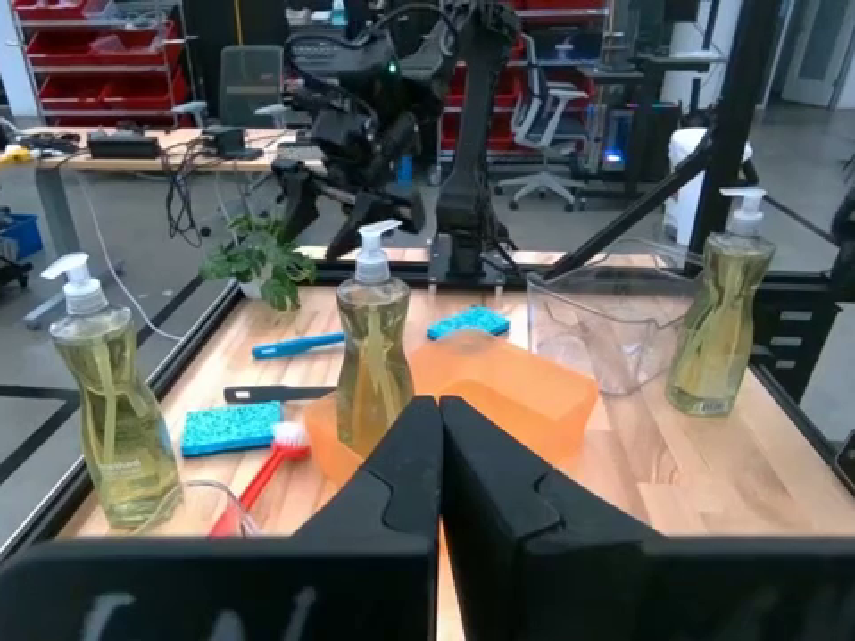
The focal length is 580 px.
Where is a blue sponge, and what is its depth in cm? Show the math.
Pixel: (231, 427)
Opposite edges: (182, 435), (277, 422)
Size in the image = √((277 − 182)² + (435 − 422)²) = 96 px
True size ≈ 10.1 cm
Depth = focal length × true size ÷ size in the image = 580 × 10.1 ÷ 96 = 61.0 cm
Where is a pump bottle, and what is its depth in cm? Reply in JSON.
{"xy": [127, 452], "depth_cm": 48.5}
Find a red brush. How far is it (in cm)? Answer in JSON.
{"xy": [290, 438], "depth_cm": 57.6}
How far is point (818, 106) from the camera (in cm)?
541.5
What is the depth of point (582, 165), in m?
4.07
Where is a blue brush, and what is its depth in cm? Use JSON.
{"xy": [290, 347], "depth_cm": 77.0}
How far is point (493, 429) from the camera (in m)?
0.09
